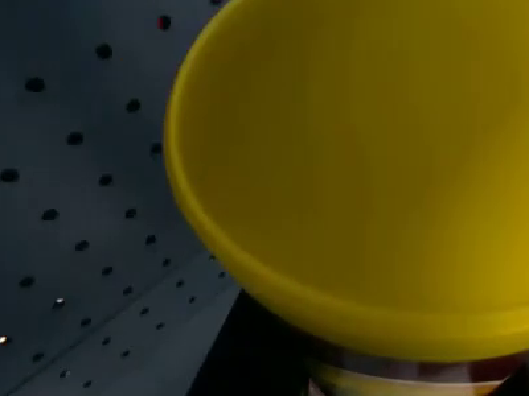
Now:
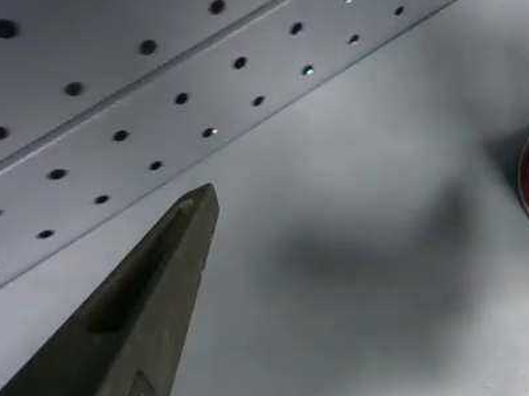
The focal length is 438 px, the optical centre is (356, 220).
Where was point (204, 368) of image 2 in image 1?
out of view
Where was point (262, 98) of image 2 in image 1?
[163, 321]
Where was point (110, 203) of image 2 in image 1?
out of view
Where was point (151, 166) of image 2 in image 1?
[83, 384]
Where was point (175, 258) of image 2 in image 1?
on the gripper
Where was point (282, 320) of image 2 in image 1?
out of view
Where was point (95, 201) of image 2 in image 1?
out of view
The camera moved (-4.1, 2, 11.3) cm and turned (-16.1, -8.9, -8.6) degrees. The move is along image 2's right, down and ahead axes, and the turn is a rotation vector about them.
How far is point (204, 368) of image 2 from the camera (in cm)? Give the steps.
Match in image 1: out of view, so can't triangulate
Estimated depth ≈ 16.9 cm
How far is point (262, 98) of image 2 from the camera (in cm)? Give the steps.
Match in image 1: (163, 321)
Lens distortion: small
Without the rotation = (163, 321) rotated by (16.1, 8.9, 8.6) degrees = (239, 171)
Parallax in y = 171 − 98 = 73 px
Pixels from centre = 171 − 220 = -49 px
Depth = (focal length × move down − pixels from centre × move ahead) ÷ parallax = (438 × 2 − (-49) × 11.3) ÷ 73 = (876 − (-553.7)) ÷ 73 = 1429.7 ÷ 73 = 19.6 cm
